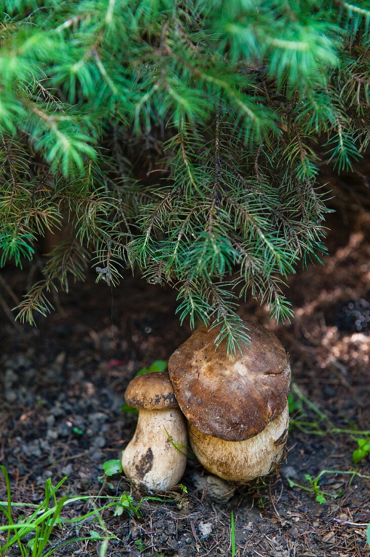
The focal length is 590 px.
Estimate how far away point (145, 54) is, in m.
0.44
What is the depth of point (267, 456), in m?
0.52
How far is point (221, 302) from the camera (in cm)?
48.1
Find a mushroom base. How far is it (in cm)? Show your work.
Pixel: (242, 451)
Edges: (198, 460), (285, 442)
Apparent span = sqrt((285 - 198)**2 + (460 - 442)**2) = 89 px
Physical span ~ 7.7 cm
Distance = focal length * physical span / apparent span = 590 * 7.7 / 89 = 51.0 cm
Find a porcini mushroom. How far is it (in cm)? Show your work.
Pixel: (234, 401)
Edges: (216, 329), (249, 479)
Apparent span = sqrt((249 - 216)**2 + (479 - 329)**2) = 154 px
Physical span ~ 13.0 cm
Distance = focal length * physical span / apparent span = 590 * 13.0 / 154 = 49.8 cm
